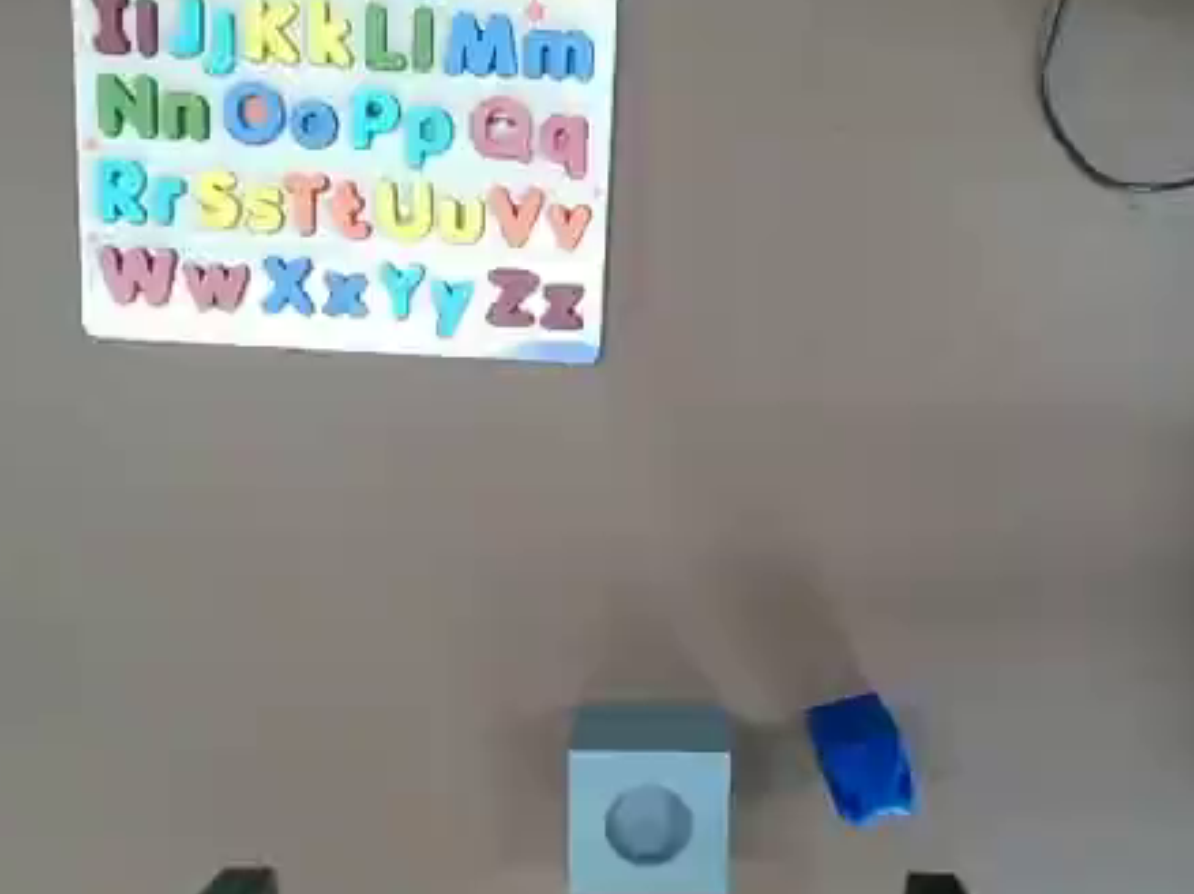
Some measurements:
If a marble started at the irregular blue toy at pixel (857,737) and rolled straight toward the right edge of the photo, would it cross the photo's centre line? No.
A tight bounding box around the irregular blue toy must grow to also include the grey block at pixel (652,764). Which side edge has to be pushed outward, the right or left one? Left.
